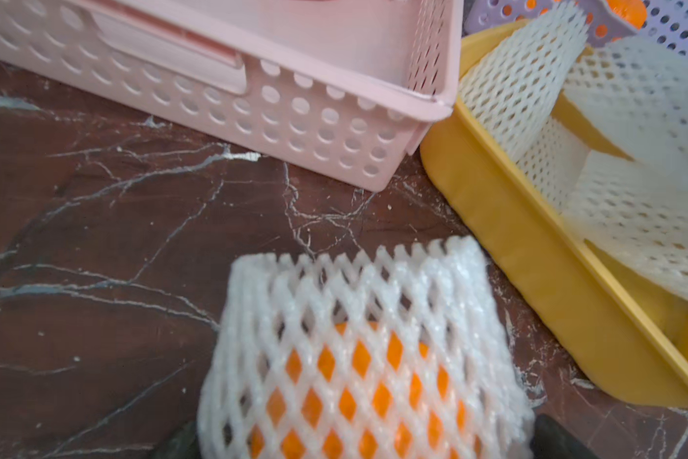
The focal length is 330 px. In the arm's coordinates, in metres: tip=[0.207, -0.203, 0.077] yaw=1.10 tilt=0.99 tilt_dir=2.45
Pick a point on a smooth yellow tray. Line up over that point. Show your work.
Smooth yellow tray: at (660, 351)
Going straight down, the gripper lands at: (366, 429)
Gap right in the picture: about 0.142 m
Gap up in the picture: about 0.029 m
Picture right, in the arm's axes = (cos(yaw), sin(yaw)) = (cos(1.10), sin(1.10)) = (0.454, 0.891)
Picture up, in the arm's axes = (-sin(yaw), cos(yaw)) = (-0.891, 0.454)
Move = gap right * picture right + gap up * picture up = 0.142 * (0.454, 0.891) + 0.029 * (-0.891, 0.454) = (0.039, 0.140) m
Target = tip + move = (0.207, -0.203) + (0.039, 0.140) = (0.246, -0.063) m
Distance to move = sqrt(0.039^2 + 0.140^2) = 0.145 m
Lined up before the move (within 0.02 m)? 0.145 >= 0.02, so no
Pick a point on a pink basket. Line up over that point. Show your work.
Pink basket: at (120, 26)
Going straight down, the gripper lands at: (366, 429)
Gap right in the picture: about -0.107 m
Gap up in the picture: about 0.143 m
Picture right, in the arm's axes = (cos(yaw), sin(yaw)) = (cos(1.10), sin(1.10)) = (0.454, 0.891)
Picture up, in the arm's axes = (-sin(yaw), cos(yaw)) = (-0.891, 0.454)
Move = gap right * picture right + gap up * picture up = -0.107 * (0.454, 0.891) + 0.143 * (-0.891, 0.454) = (-0.176, -0.030) m
Target = tip + move = (0.207, -0.203) + (-0.176, -0.030) = (0.031, -0.233) m
Distance to move = sqrt((-0.176)^2 + (-0.030)^2) = 0.179 m
Lined up before the move (within 0.02 m)? 0.179 >= 0.02, so no
